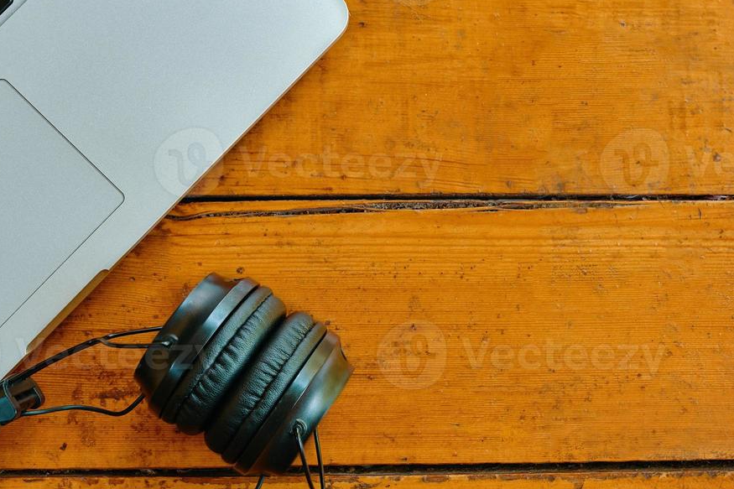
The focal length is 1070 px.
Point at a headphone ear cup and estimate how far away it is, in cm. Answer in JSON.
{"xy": [262, 387], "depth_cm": 47.8}
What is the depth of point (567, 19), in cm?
57.7
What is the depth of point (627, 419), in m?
0.56
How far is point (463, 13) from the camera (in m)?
0.57
